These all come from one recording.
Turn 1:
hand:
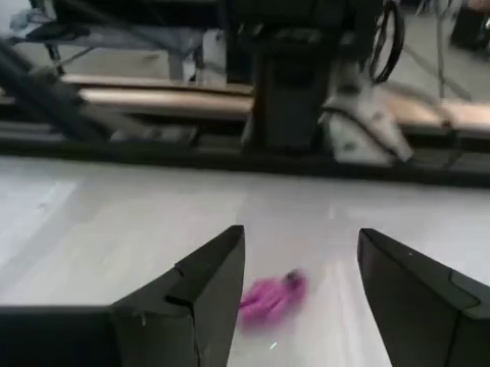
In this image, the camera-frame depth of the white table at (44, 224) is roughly 199 millimetres.
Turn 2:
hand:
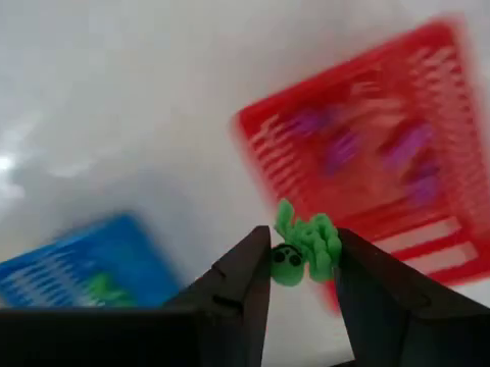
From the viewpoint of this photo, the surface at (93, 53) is 208 millimetres away.
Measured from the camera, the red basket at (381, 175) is 193 millimetres away.
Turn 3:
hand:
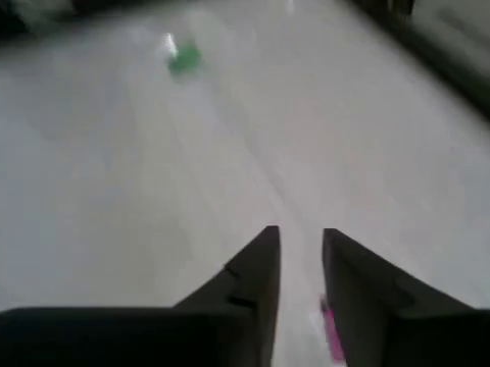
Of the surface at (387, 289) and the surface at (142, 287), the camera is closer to the surface at (387, 289).
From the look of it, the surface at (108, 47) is 392 millimetres from the camera.
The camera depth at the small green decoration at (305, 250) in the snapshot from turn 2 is 103 millimetres.
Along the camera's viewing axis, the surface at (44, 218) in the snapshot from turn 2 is 266 millimetres out.
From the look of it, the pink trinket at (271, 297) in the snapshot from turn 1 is 156 millimetres from the camera.
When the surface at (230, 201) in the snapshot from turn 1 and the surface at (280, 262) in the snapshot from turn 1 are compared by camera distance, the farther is the surface at (230, 201) in the snapshot from turn 1.
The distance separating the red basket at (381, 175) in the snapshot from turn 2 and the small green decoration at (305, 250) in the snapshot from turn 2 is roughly 113 millimetres.
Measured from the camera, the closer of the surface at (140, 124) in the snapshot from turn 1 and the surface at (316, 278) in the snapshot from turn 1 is the surface at (316, 278) in the snapshot from turn 1.
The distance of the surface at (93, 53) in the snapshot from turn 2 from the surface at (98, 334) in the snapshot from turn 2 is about 210 millimetres.
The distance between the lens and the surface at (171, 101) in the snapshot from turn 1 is 302 millimetres.
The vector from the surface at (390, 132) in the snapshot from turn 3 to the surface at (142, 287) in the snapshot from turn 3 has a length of 216 millimetres.
